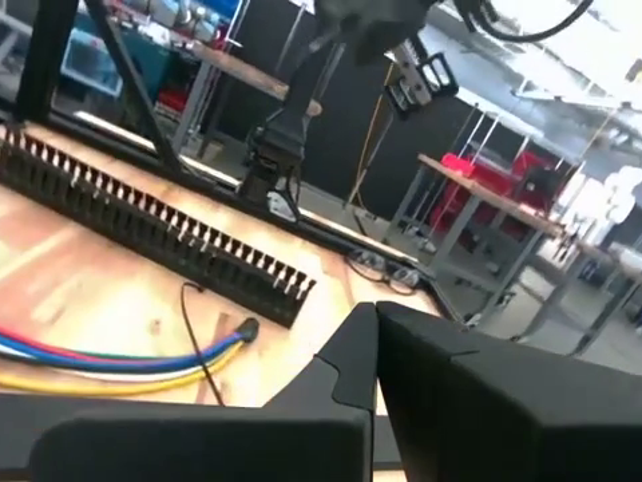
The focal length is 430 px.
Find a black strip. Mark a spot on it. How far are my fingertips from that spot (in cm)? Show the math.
Where the fingertips would meet: pixel (374, 318), depth: about 10.9 cm
Black strip: pixel (126, 214), depth: about 45.7 cm
Forward = object depth - fingertip depth = 45.7 - 10.9 = 34.8 cm
Right of the fingertips: about -22.8 cm
Down from the fingertips: about -4.9 cm
Total distance = sqrt(forward^2 + right^2 + down^2) = sqrt(34.8^2 + (-22.8)^2 + (-4.9)^2) = 41.9 cm
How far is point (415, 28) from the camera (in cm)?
31.1
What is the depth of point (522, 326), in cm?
374.7
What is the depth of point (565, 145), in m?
4.677
